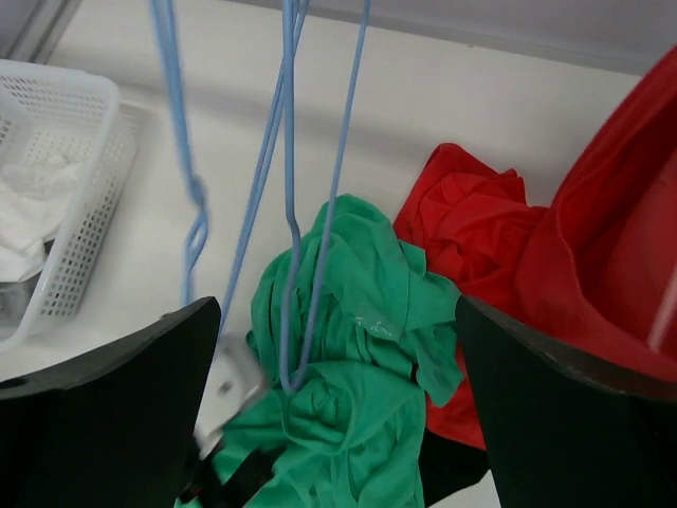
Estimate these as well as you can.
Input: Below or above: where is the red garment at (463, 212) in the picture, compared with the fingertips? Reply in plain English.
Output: In the picture, the red garment at (463, 212) is above the fingertips.
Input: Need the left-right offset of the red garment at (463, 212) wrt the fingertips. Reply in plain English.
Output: The side offset from the fingertips to the red garment at (463, 212) works out to 13.8 cm to the right.
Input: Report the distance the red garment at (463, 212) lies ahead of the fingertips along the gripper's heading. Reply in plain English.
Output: Moving straight along its axis, the tool tip reaches the level of the red garment at (463, 212) after 24.9 cm.
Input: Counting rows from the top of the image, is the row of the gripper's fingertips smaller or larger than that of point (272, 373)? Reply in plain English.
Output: The row number is smaller for the gripper's fingertips.
